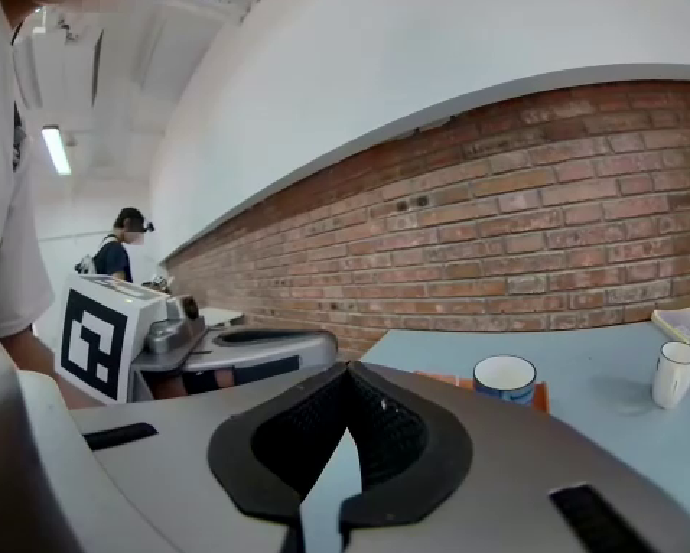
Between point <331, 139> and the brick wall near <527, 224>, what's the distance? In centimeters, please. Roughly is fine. Roughly 64 centimeters
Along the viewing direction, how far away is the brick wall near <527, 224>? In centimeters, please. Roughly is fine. Roughly 48 centimeters
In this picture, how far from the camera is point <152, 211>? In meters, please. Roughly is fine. Roughly 2.79 meters
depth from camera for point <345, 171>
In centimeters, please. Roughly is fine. Roughly 78 centimeters
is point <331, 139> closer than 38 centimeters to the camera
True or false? False
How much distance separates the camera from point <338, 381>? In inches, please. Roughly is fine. Roughly 4 inches
